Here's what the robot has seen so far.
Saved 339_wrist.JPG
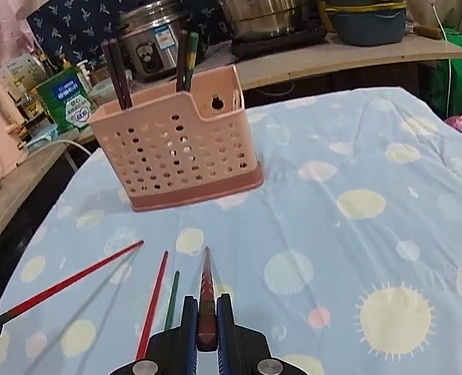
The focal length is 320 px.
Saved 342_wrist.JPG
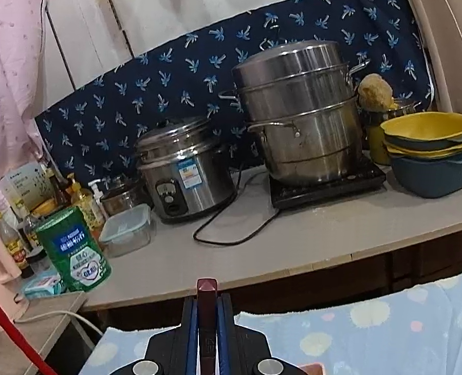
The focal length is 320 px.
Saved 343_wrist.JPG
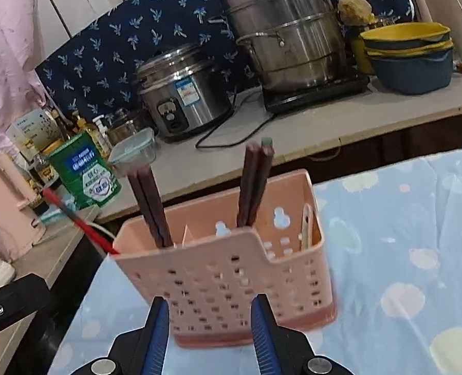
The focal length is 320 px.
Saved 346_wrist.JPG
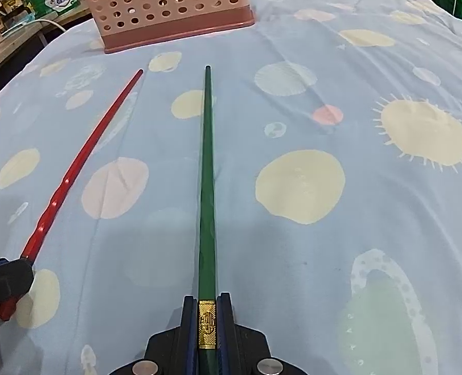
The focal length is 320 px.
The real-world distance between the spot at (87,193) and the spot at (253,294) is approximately 12.0 cm.
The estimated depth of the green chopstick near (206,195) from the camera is 15.8 cm.
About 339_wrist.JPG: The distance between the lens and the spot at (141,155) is 37.5 cm.
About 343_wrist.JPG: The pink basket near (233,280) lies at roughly 26.0 cm from the camera.
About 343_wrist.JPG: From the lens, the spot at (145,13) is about 98.6 cm away.
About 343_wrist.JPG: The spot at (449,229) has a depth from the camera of 32.0 cm.
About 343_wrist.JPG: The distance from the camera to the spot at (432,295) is 26.0 cm.
